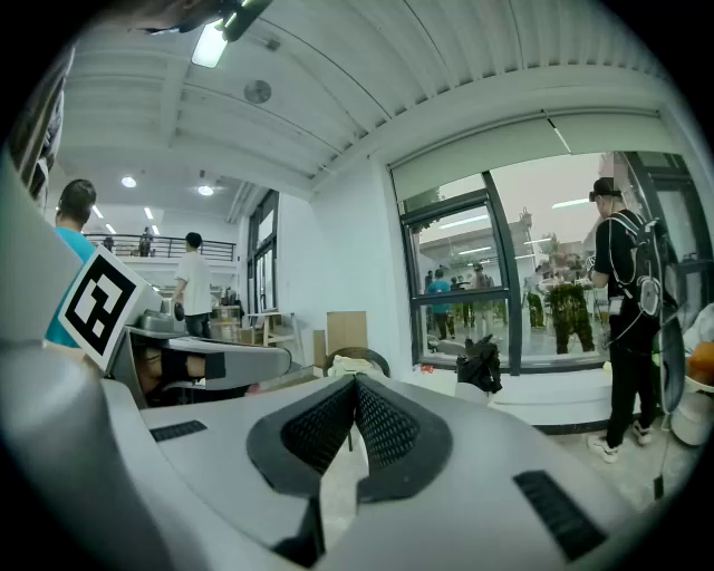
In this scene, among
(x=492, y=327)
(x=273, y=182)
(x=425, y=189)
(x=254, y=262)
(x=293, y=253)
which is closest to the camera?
(x=492, y=327)

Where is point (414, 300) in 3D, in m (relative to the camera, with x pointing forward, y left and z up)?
(1.619, -0.565, -0.102)

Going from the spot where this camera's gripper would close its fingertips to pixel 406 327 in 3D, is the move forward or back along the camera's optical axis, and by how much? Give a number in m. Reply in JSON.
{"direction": "forward", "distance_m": 1.428}

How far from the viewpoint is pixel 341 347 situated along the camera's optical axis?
73.45 inches

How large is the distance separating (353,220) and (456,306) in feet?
4.541

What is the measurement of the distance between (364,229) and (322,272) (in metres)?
0.790

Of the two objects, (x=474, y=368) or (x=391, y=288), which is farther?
(x=391, y=288)

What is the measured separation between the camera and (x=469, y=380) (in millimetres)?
982

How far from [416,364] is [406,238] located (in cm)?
129.1

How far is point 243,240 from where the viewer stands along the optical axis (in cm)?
544.3

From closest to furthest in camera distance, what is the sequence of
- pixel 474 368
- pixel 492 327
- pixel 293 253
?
pixel 474 368 → pixel 492 327 → pixel 293 253

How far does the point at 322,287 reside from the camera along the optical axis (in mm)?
2118

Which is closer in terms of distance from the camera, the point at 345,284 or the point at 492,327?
the point at 492,327

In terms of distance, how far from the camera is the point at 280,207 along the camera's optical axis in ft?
10.262

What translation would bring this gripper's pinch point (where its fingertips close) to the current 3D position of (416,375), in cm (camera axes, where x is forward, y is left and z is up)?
(128.4, -54.5, -71.9)

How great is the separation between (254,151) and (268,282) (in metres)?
3.101

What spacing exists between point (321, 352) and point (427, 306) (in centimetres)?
141.8

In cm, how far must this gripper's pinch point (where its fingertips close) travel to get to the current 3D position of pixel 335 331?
190.7

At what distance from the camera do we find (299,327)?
2504mm

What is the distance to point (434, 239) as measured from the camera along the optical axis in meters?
1.520

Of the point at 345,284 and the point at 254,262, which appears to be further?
the point at 254,262

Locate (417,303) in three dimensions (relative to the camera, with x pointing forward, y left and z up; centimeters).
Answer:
(160.1, -59.4, -13.4)

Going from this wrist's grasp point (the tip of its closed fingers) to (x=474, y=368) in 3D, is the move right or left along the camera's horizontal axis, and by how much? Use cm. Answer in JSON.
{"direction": "right", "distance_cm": 85.5}

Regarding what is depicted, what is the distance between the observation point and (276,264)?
3382mm

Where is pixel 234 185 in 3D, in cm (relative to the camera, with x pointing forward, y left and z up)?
(414.5, 390.1, 333.8)

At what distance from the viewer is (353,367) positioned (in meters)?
1.244

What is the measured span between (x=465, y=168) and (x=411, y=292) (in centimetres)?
129.0
